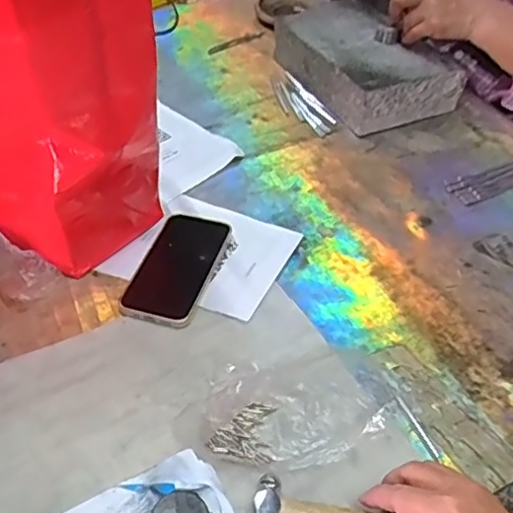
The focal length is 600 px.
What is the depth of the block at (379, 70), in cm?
84.8
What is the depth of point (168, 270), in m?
0.616
